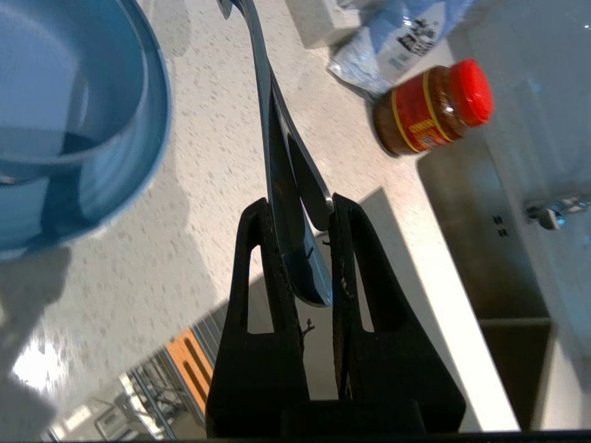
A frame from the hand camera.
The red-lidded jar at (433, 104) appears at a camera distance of 413 millimetres.
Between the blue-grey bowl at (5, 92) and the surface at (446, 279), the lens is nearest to the blue-grey bowl at (5, 92).
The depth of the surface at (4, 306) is 168 millimetres.
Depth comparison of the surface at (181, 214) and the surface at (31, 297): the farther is the surface at (181, 214).
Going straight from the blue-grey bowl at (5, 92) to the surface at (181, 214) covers 108 millimetres.
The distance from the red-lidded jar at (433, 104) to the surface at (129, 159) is 313 millimetres.
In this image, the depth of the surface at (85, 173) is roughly 204 millimetres.
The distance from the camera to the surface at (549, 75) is 803 millimetres.
